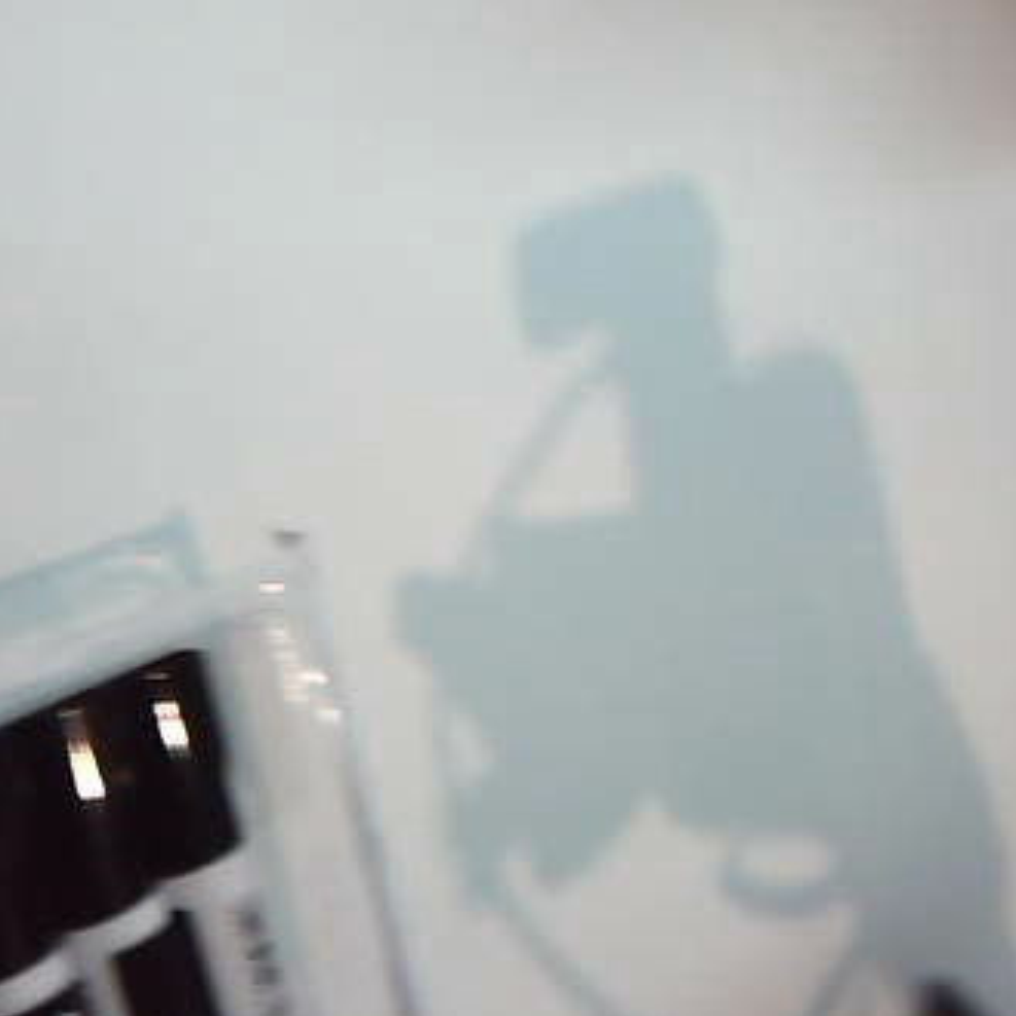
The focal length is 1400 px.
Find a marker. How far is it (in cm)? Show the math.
Pixel: (137, 952)
Endpoints: (83, 979), (192, 943)
Apparent size = √((192 - 83)² + (979 - 943)²) = 115 px
Actual size ≈ 1.6 cm
Depth = focal length · actual size / apparent size = 1400 · 1.6 / 115 = 19.5 cm
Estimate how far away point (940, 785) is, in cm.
40.7
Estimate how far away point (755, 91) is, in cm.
37.4
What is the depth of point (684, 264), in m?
0.342
